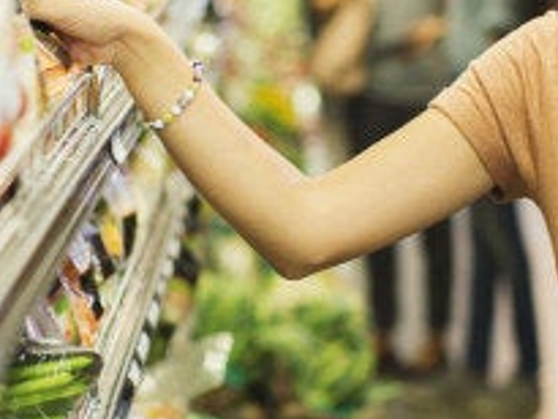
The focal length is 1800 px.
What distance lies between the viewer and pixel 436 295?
662 cm

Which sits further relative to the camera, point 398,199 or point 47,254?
point 398,199

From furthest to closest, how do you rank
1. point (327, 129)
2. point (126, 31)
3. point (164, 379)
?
point (327, 129) → point (164, 379) → point (126, 31)

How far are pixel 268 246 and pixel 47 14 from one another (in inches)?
18.4

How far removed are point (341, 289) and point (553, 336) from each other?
0.91 metres

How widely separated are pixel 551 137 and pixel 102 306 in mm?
700

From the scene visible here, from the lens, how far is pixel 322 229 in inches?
92.9

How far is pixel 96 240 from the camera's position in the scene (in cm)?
278

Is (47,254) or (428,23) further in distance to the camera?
(428,23)

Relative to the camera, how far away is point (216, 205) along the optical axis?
2333 mm

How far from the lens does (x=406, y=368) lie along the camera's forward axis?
21.5 ft

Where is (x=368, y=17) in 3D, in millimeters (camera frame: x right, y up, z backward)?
(325, 697, -6570)

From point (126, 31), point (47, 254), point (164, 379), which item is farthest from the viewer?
point (164, 379)

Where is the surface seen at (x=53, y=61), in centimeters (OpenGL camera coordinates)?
(-25, 17, -201)

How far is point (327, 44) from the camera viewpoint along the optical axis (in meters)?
6.85

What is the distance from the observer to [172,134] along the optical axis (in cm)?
226

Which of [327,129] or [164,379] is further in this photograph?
[327,129]

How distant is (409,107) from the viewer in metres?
6.47

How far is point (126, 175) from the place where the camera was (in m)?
3.22

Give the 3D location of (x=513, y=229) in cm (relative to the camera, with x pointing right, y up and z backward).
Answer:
(81, -7, -627)

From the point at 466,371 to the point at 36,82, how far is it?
478 centimetres

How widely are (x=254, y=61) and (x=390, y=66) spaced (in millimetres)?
2453

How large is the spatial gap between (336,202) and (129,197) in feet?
2.70
